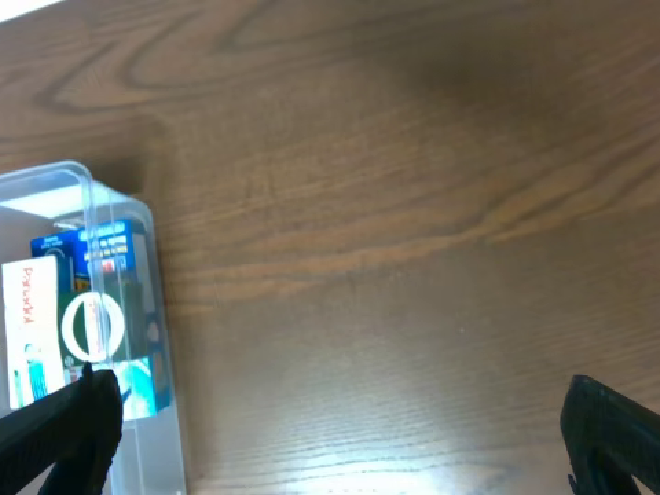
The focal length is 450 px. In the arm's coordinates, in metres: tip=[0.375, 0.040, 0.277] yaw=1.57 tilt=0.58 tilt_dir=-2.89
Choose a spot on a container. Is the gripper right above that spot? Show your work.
Container: at (17, 206)
Where the gripper would land: (399, 331)
Gap right in the image ~ -0.324 m
Gap up in the image ~ 0.105 m
Image right, in the arm's axes = (cos(yaw), sin(yaw)) = (cos(1.57), sin(1.57)) = (0.001, 1.000)
Image up, in the arm's axes = (-sin(yaw), cos(yaw)) = (-1.000, 0.001)
Move = gap right * image right + gap up * image up = -0.324 * (0.001, 1.000) + 0.105 * (-1.000, 0.001) = (-0.105, -0.324) m
New position = tip + move = (0.375, 0.040) + (-0.105, -0.324) = (0.270, -0.284) m
Distance to move = sqrt((-0.105)**2 + (-0.324)**2) = 0.341 m
Lined up (within 0.02 m)? 0.341 >= 0.02, so no
